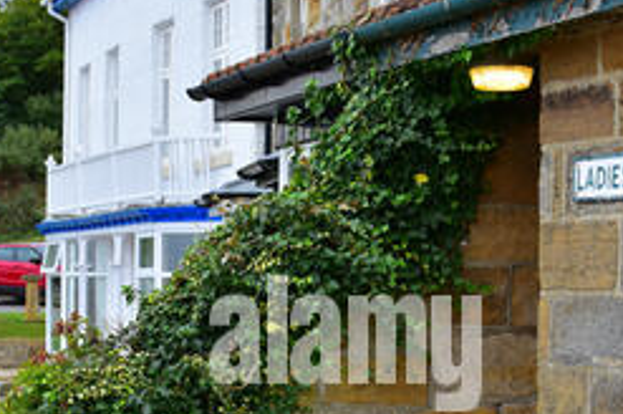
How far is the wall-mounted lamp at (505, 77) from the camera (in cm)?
570.3
